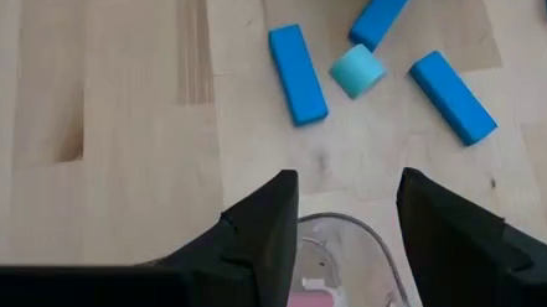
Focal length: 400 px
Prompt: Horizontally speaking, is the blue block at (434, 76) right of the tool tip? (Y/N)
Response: Y.

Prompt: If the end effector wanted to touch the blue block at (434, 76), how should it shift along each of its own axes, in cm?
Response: Move 7.9cm right, 2.5cm down and 20.4cm forward.

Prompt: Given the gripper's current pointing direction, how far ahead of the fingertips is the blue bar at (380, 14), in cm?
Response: 23.3cm.

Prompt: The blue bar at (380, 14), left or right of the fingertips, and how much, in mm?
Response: 39mm right or so.

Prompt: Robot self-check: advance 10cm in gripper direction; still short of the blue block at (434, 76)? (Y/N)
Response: Y.

